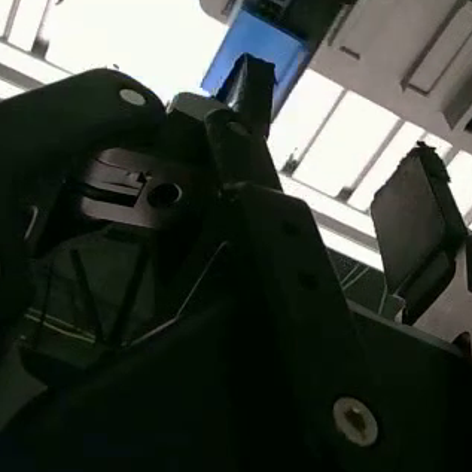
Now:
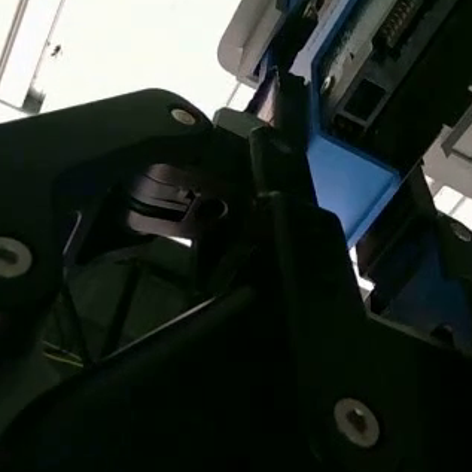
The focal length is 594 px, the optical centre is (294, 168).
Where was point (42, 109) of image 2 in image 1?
[48, 54]
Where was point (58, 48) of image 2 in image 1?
out of view
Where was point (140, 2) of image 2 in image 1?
out of view
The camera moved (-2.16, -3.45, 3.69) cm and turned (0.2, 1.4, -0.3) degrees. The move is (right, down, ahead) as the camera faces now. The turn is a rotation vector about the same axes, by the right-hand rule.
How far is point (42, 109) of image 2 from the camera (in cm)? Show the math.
In image 1: (48, 54)
Lens distortion: small
With the camera's turn undone = (48, 54) rotated by (-0.2, -1.4, 0.3) degrees = (32, 54)
Parallax in y = 54 − 109 = -55 px
Pixels from centre = 54 − 168 = -114 px
Depth = (focal length × move down − pixels from centre × move ahead) / parallax = (594 × (-3.45) − (-114) × 3.69) / (-55) = (-2049.3 − (-420.66)) / (-55) = -1628.64 / (-55) = 29.6 cm
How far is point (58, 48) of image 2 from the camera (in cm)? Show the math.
In image 1: out of view, so can't triangulate
Estimated depth ≈ 27.2 cm
